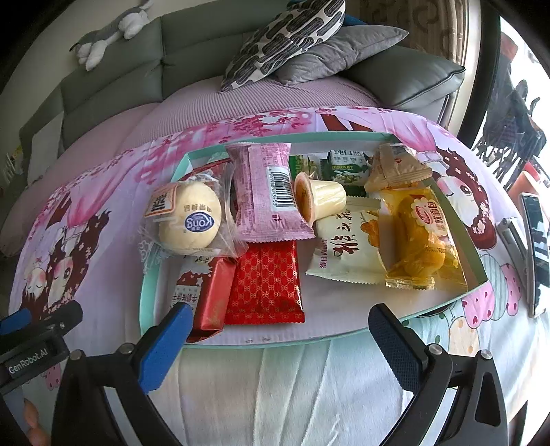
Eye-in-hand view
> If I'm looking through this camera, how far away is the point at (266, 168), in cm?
16.6 cm
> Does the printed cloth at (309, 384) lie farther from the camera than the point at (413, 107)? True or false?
false
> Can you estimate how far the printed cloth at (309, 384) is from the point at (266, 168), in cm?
16.9 cm
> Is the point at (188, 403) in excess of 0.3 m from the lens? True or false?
false
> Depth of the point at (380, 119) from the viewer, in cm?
32.4 cm
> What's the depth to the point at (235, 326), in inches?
6.0 in
